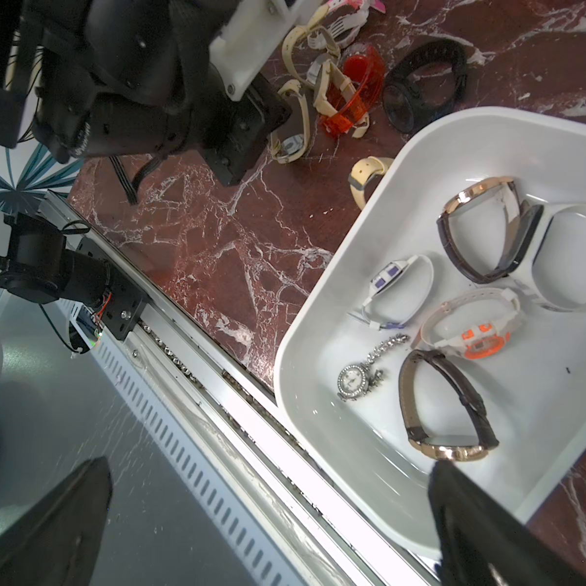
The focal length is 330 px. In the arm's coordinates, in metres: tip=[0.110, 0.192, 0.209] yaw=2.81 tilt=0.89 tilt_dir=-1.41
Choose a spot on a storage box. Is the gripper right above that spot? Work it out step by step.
Storage box: at (564, 131)
Spot straight below the gripper: (389, 425)
Gap right in the image ≈ 0.123 m
Gap up in the image ≈ 0.159 m
Image right, in the arm's axes = (cos(yaw), sin(yaw)) = (cos(2.81), sin(2.81)) = (-0.946, 0.326)
Image up, in the arm's axes = (-sin(yaw), cos(yaw)) = (-0.326, -0.946)
Move = gap right × image right + gap up × image up = 0.123 × (-0.946, 0.326) + 0.159 × (-0.326, -0.946) = (-0.168, -0.110) m
Target = tip + move = (0.110, 0.192) + (-0.168, -0.110) = (-0.058, 0.082) m
Distance to move = √((-0.168)² + (-0.110)²) = 0.201 m
Lined up (within 0.02 m)? 0.201 ≥ 0.02, so no
